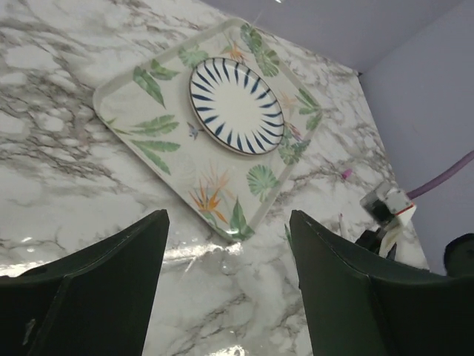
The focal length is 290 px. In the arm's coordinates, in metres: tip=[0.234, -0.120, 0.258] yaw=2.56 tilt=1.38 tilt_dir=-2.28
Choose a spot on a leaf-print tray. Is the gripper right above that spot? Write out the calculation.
Leaf-print tray: pixel (231, 188)
Spot straight below the gripper: (116, 279)
Offset right in the picture ≈ 0.150 m
Offset up in the picture ≈ 0.152 m
Picture right, in the arm's axes = (cos(yaw), sin(yaw)) = (cos(2.56), sin(2.56)) = (-0.836, 0.549)
Picture up, in the arm's axes = (-sin(yaw), cos(yaw)) = (-0.549, -0.836)
Move = offset right * picture right + offset up * picture up = 0.150 * (-0.836, 0.549) + 0.152 * (-0.549, -0.836) = (-0.209, -0.045) m
New position = tip + move = (0.234, -0.120) + (-0.209, -0.045) = (0.025, -0.165) m
Length of the move = sqrt((-0.209)^2 + (-0.045)^2) = 0.214 m
Lined up (within 0.02 m)? 0.214 >= 0.02, so no
